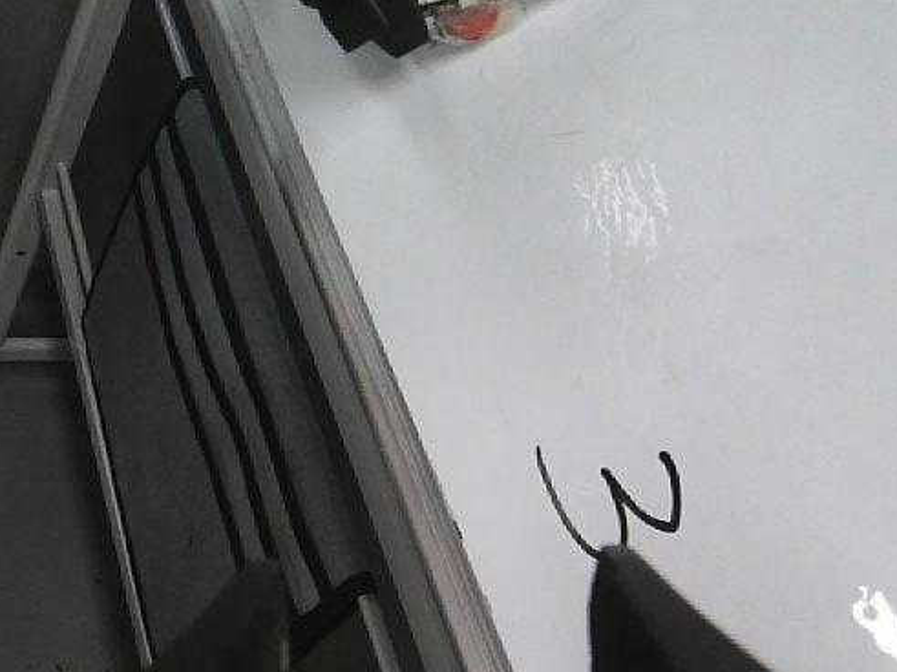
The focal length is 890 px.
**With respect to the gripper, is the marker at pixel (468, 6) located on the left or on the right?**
right

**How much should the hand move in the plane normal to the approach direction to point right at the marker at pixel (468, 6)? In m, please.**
0.016 m to the right, 0.086 m up

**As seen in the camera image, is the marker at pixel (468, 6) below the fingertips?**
no

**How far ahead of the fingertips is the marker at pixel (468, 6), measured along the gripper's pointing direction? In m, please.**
roughly 0.386 m

